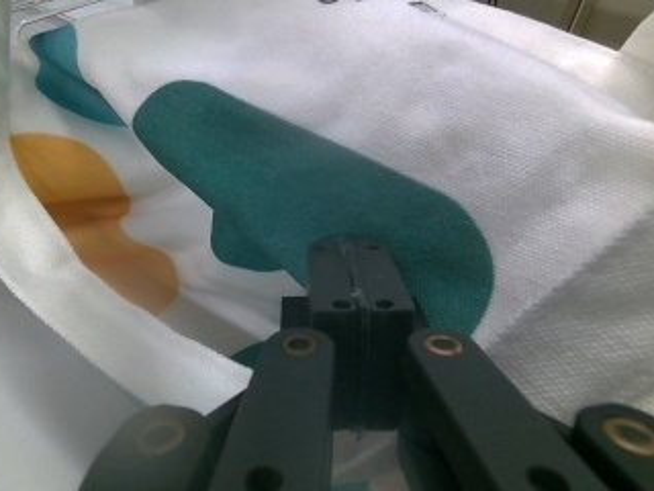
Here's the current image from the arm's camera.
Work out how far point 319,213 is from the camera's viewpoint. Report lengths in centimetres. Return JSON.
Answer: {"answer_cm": 10.5}
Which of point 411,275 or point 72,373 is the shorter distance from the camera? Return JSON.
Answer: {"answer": "point 411,275"}
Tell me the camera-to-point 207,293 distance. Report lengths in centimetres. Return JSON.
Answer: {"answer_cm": 18.1}
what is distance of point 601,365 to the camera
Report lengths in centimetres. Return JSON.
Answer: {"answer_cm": 7.9}
